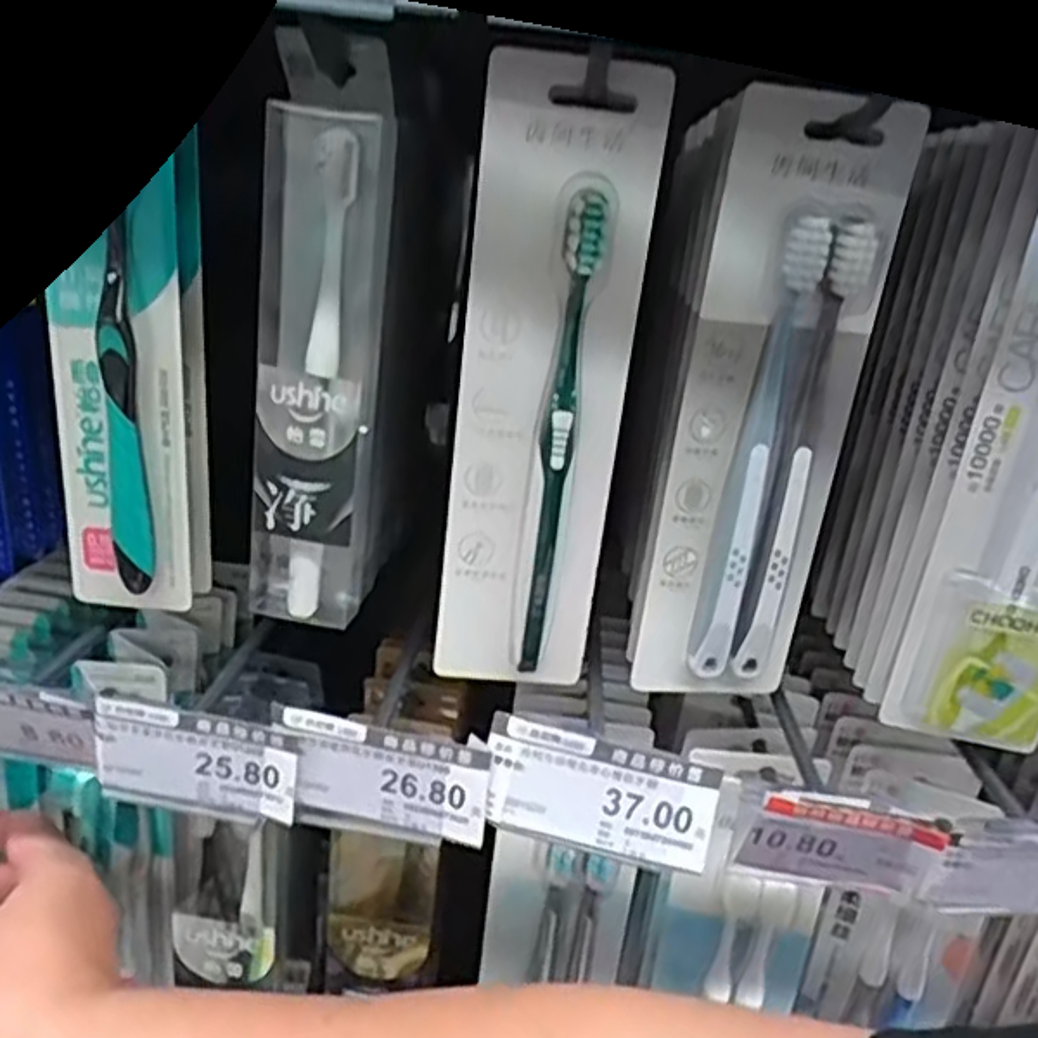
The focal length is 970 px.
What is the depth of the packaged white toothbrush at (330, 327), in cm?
36.5
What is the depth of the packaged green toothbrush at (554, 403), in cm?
36.5
